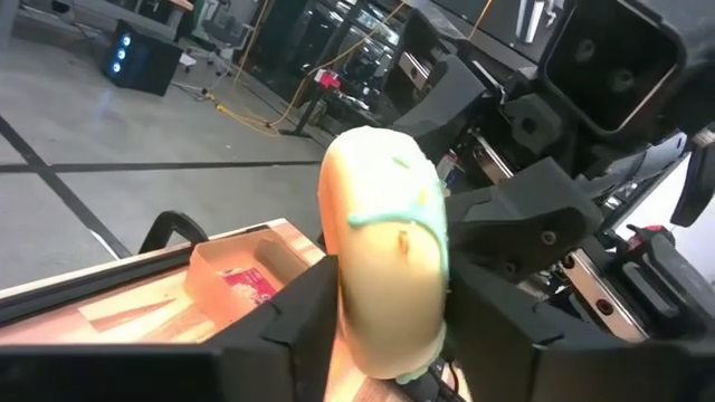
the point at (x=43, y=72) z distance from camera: 272.4 cm
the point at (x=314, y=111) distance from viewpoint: 530.9 cm
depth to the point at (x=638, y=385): 4.0 cm
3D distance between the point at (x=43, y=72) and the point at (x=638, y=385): 377.1 cm
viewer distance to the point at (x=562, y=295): 16.3 cm
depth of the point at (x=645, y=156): 17.5 cm
